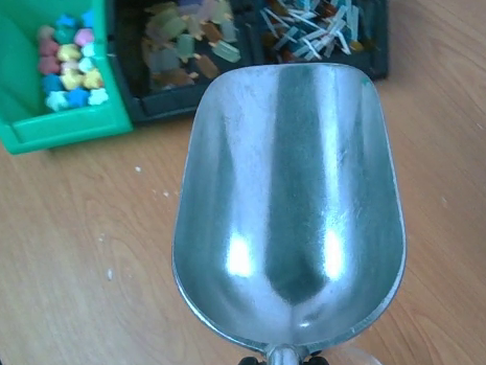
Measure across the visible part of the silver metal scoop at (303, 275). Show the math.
Physical size ≈ 5.3 cm
Endpoints: (175, 275), (401, 275)
Size in the image = 401 - 175 = 226 px
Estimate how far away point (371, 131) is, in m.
0.120
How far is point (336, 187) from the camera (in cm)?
11.6
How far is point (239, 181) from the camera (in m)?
0.117
